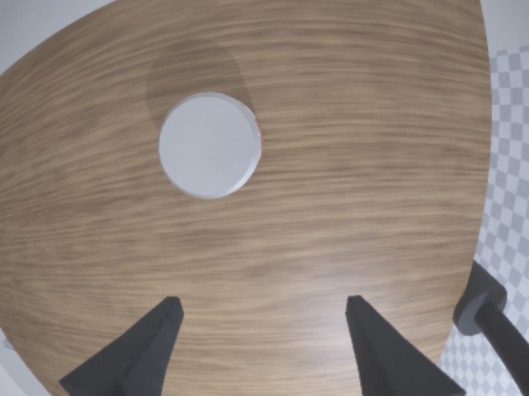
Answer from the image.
- From the wrist cam's point of view, where is the can at (x=208, y=144) relative to the gripper's aim, horizontally and vertically, in centimeters? Use a full sentence.
- Getting the TCP in line with the can at (x=208, y=144) takes 4.7 cm to the left and 5.4 cm up.
- Am I to the right of the surface at (x=50, y=293), meaning I should slide left? Return a boolean.
- true
- Give the straight-line distance between the surface at (x=456, y=104) and the tool tip. Measure in centimeters. Use a full sentence.
- The gap from the gripper tips to the surface at (x=456, y=104) is around 25.4 cm.
- Distance from the jaw tips to the can at (x=208, y=144) along the approach axis, in centimeters? Use a full sentence.
- The approach depth from the fingertips to the can at (x=208, y=144) is about 11.5 cm.
- What's the approach distance from the fingertips to the surface at (x=385, y=194), in centimeters? Use a full sentence.
- The fingertips would come level with the surface at (x=385, y=194) after a forward move of 14.7 cm.
